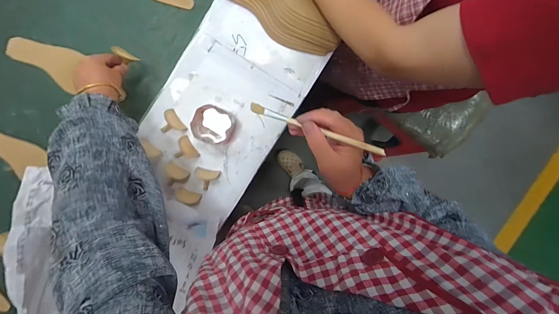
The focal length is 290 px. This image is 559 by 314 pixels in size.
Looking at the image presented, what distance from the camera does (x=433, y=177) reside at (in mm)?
1765

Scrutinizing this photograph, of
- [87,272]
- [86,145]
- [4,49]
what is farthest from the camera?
[4,49]

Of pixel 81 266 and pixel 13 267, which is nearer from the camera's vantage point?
pixel 81 266

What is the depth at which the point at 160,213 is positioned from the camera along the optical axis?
40.5 centimetres

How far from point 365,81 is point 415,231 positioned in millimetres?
399

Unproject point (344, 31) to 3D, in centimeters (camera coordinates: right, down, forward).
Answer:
(10.6, -20.6, 46.7)

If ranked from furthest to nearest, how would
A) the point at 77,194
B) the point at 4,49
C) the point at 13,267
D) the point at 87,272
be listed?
the point at 4,49 → the point at 13,267 → the point at 77,194 → the point at 87,272

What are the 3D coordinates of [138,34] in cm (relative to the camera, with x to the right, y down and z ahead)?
(-29.2, -25.4, 59.1)

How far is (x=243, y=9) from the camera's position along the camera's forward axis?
1.817 feet

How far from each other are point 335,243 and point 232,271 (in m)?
0.126

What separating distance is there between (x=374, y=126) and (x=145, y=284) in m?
1.239

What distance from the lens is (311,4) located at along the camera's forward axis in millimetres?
503

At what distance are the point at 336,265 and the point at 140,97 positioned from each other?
20.84 inches

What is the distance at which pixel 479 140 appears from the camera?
1.390 m

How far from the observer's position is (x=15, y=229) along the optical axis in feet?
1.565

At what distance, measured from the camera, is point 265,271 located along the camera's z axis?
29.5cm

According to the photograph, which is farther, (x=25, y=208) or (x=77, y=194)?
(x=25, y=208)

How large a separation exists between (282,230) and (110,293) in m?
0.203

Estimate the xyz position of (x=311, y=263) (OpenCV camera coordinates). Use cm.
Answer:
(3.7, 12.5, 33.6)

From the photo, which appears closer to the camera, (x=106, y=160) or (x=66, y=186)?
(x=66, y=186)

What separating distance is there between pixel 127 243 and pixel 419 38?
446 millimetres

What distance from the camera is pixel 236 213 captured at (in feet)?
4.366

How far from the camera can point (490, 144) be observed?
4.515 feet
